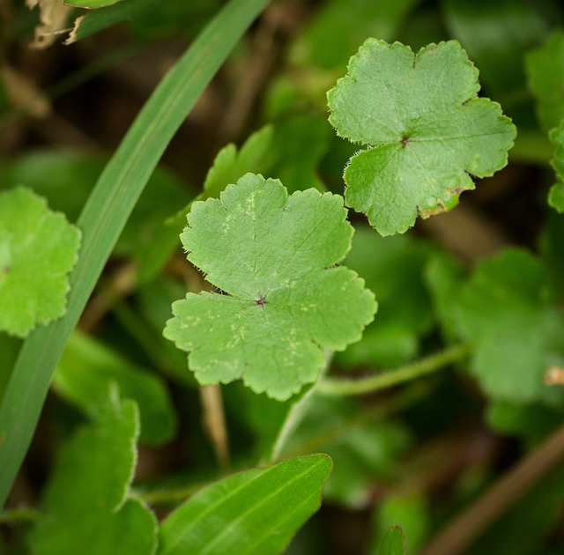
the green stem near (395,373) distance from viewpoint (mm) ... 144
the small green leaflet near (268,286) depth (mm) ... 111
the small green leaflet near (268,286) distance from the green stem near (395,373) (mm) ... 39
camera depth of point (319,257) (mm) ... 111
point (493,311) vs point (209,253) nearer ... point (209,253)
